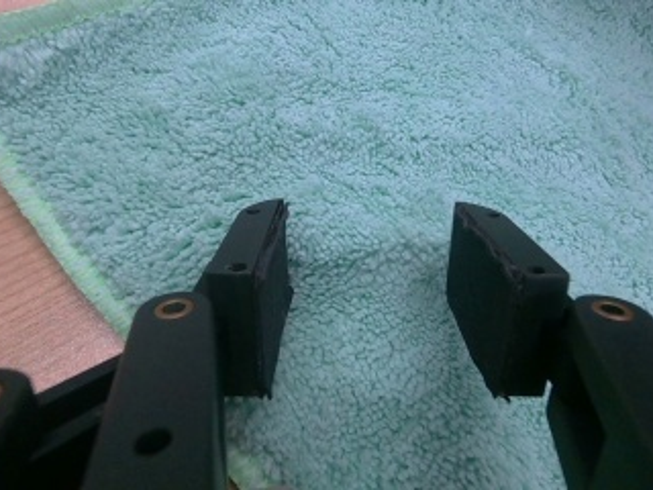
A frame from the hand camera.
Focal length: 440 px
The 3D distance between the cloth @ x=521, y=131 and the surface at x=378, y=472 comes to 113 mm.
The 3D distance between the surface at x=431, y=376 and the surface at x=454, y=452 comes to 15 mm.
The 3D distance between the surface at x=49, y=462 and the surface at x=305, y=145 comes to 84 mm.
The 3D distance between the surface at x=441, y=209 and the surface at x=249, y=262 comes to 62 mm.
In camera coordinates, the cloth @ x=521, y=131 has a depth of 143 mm.
